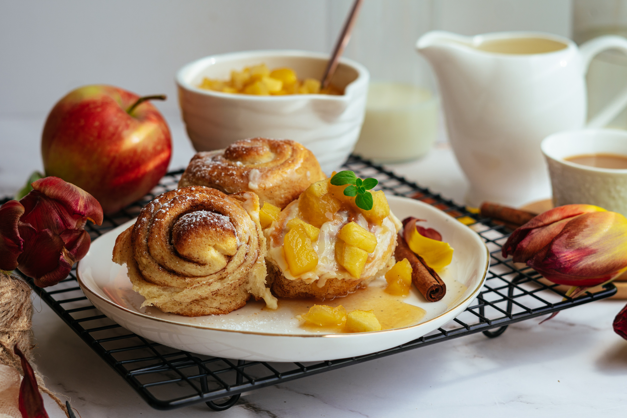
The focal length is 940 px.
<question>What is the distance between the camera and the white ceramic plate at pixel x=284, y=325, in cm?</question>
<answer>Estimated at 48.5cm.</answer>
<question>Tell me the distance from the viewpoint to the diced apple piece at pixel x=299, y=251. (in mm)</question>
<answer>Roughly 491mm.</answer>
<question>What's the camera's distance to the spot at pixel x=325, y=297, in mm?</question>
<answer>Close to 513mm.</answer>
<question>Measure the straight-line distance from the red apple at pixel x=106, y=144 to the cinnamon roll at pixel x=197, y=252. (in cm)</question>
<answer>It's about 20.3cm.</answer>
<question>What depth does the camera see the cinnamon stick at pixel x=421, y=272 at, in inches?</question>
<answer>Approximately 20.6in.</answer>
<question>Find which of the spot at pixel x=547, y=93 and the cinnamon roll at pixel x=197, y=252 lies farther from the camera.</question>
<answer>The spot at pixel x=547, y=93 is further away.</answer>
